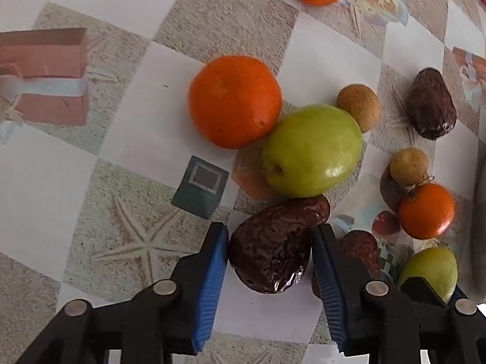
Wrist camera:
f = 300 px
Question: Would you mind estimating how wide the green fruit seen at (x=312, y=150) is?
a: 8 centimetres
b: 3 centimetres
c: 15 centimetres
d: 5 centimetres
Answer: d

